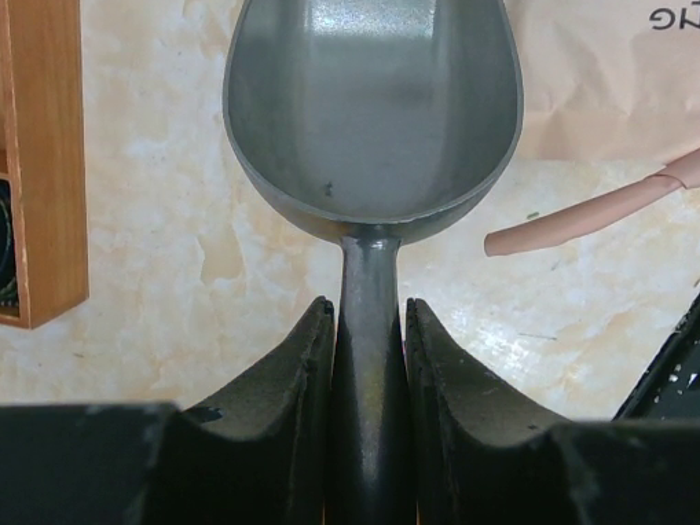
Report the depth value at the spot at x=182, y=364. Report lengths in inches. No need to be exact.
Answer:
14 in.
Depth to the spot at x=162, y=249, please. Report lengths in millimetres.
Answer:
330 mm.
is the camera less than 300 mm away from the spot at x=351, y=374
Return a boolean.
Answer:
True
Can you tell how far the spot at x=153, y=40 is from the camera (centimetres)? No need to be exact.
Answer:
29 cm.
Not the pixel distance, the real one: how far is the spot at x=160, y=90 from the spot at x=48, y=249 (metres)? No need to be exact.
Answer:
0.11 m.
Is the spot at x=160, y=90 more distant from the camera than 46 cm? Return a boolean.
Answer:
False
